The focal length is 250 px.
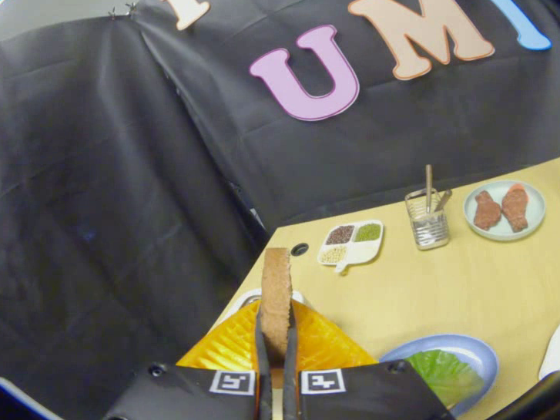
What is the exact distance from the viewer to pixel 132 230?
67.4 centimetres

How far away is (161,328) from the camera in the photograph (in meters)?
0.64

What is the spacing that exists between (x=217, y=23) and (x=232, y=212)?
2.746 ft

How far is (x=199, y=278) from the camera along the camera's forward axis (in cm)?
76.8

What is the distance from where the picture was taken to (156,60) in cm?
81.7

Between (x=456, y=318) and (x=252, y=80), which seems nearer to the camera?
(x=456, y=318)

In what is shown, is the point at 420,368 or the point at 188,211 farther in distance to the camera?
the point at 188,211

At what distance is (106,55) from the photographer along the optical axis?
25.72 inches

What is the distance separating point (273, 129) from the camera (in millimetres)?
846

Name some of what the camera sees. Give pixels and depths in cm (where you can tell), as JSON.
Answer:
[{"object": "blue plate", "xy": [474, 353]}, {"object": "wooden table", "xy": [474, 287], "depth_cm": 32.9}, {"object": "orange toaster", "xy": [236, 345], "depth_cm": 9.1}, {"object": "leafy greens", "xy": [444, 372]}]

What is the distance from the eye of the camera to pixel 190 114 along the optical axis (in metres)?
0.91

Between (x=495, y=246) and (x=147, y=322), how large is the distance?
3.026ft

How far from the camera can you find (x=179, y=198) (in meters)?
0.81

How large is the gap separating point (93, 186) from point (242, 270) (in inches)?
24.00

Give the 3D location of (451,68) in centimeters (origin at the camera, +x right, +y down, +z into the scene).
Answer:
(48.9, -45.8, 48.3)

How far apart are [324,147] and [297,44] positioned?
412 millimetres

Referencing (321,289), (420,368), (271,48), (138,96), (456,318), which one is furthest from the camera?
(138,96)

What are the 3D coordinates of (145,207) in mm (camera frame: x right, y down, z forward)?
(-420, -6, 715)
